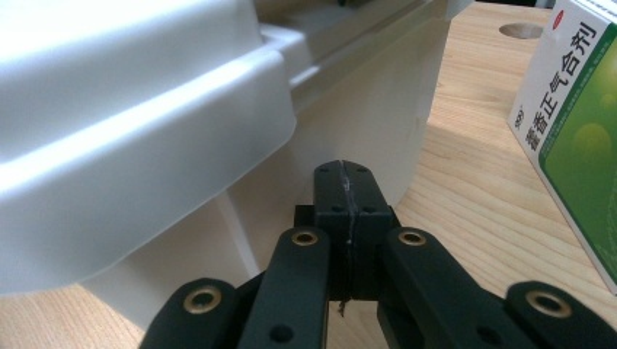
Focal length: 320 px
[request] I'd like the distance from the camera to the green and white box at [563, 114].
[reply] 17.8 centimetres
